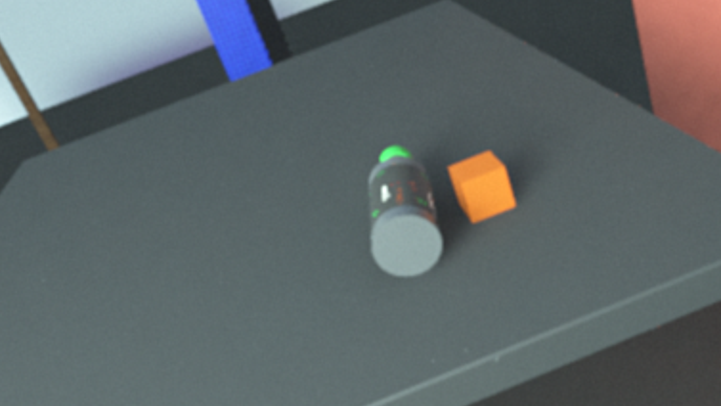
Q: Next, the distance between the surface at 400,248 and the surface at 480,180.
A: 90 mm.
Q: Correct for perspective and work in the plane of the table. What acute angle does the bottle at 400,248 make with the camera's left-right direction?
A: 90 degrees.
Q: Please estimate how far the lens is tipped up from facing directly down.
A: 65 degrees.
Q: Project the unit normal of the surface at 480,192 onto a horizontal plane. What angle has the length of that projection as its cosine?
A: 0 degrees.
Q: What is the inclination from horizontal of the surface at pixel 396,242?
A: 90 degrees.
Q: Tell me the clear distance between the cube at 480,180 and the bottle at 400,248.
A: 20 mm.
